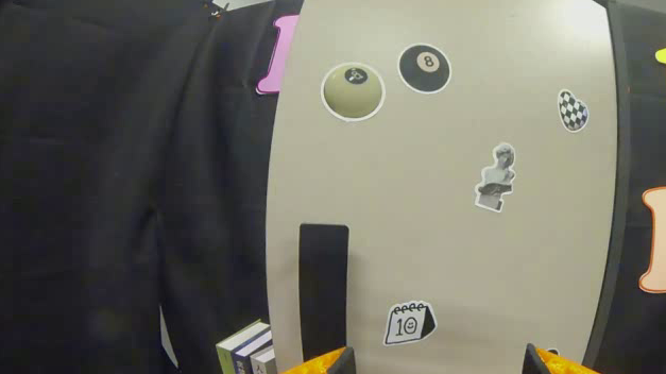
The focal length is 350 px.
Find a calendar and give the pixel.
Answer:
[408,323]

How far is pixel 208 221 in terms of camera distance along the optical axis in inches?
38.98

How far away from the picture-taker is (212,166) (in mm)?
1007

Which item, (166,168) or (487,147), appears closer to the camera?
(487,147)

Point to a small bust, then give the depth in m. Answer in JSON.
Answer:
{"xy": [496, 179], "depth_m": 0.257}

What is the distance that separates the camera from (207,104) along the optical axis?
1.02 m

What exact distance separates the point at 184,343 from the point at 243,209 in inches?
22.19

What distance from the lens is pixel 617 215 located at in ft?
0.97

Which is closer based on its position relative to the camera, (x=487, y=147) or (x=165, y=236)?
(x=487, y=147)

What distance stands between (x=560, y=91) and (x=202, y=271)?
1022mm

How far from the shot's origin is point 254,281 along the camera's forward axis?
962mm

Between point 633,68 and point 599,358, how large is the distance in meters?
0.93

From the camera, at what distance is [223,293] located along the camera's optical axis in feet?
3.19

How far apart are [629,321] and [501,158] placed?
760 mm

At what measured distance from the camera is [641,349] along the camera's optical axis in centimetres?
52.5

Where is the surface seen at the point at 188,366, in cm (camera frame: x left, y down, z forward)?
(55.7, 65.1, 97.8)

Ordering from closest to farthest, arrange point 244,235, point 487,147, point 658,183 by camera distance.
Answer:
point 487,147
point 658,183
point 244,235

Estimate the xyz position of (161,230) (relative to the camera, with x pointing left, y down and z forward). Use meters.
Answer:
(0.559, 0.134, 1.012)

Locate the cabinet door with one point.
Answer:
(448, 247)

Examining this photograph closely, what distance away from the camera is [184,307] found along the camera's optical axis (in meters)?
0.99

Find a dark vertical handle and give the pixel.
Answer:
(323, 289)
